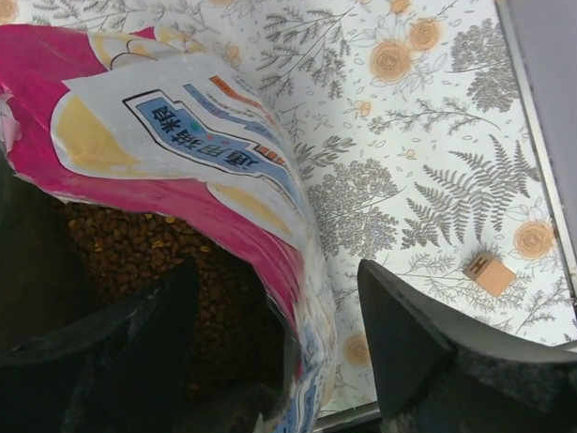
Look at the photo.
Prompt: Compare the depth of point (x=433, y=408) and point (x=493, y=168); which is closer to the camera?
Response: Point (x=433, y=408)

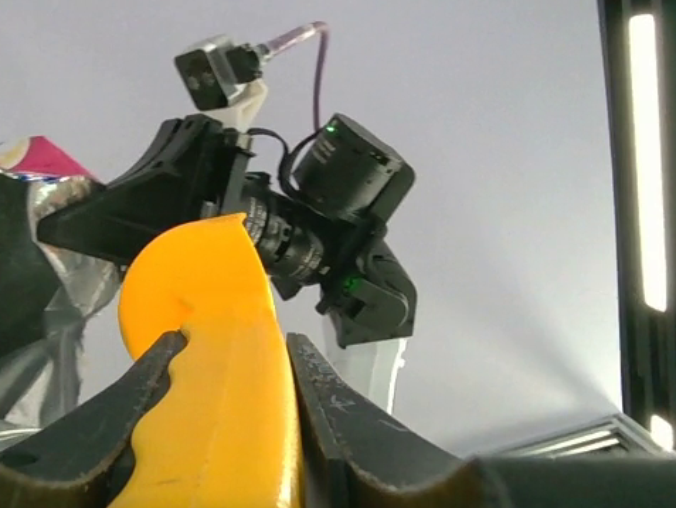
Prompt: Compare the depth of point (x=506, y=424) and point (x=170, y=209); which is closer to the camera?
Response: Point (x=170, y=209)

